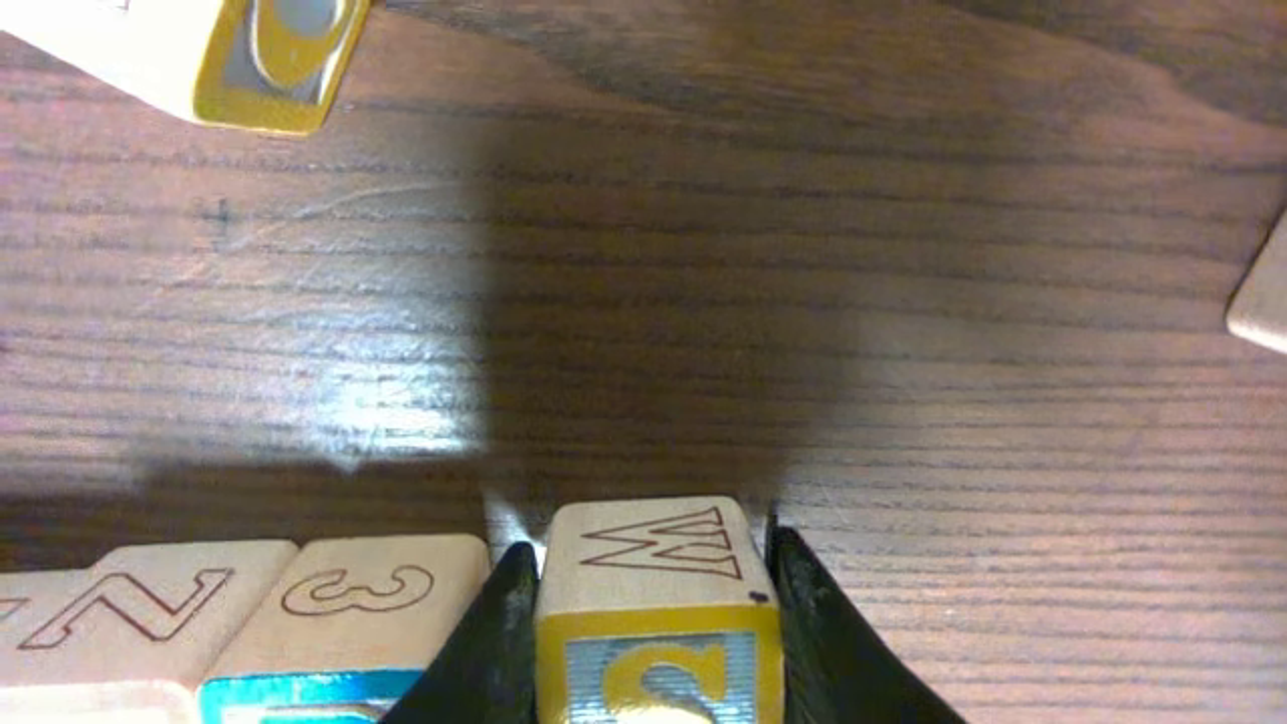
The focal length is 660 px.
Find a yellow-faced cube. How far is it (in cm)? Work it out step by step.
Location: (658, 632)
Edges: (537, 610), (777, 610)
Apparent size = 777 - 537 = 240 px
Physical size ~ 2.9 cm
Depth = focal length * physical size / apparent size = 660 * 2.9 / 240 = 8.0 cm
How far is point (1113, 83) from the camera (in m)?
0.090
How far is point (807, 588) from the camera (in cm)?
7.5
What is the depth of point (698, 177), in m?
0.091
